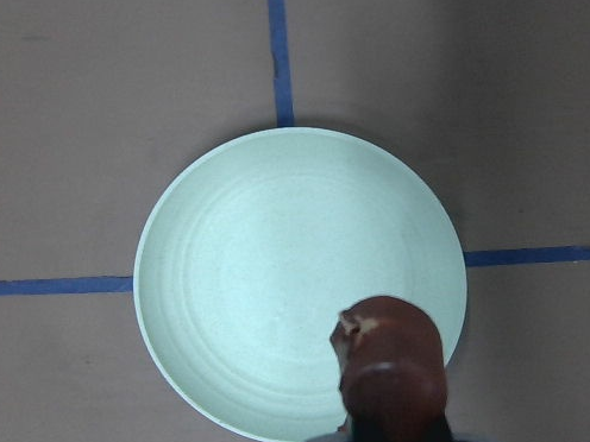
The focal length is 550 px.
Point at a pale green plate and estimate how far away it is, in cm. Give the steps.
Position in the image: (290, 225)
Endpoints: (155, 362), (432, 193)
Apparent size = √((432 - 155)² + (362 - 193)²) = 324 px
True size ≈ 19.8 cm
Distance = focal length × true size / apparent size = 550 × 19.8 / 324 = 33.6 cm
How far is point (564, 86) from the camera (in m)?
0.329
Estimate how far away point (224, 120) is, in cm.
33.7
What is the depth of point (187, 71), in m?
0.332
